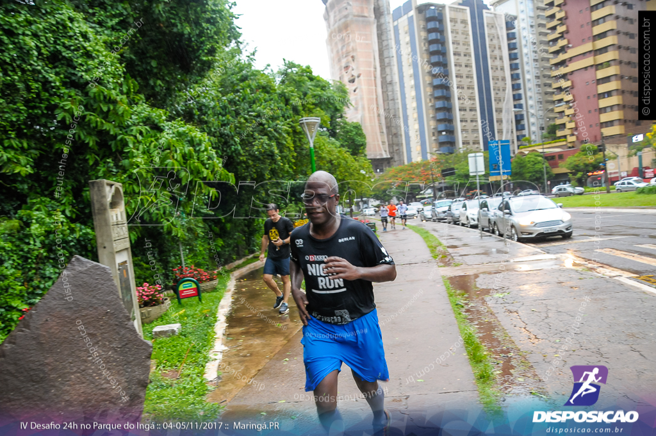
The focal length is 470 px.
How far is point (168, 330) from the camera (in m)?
5.914
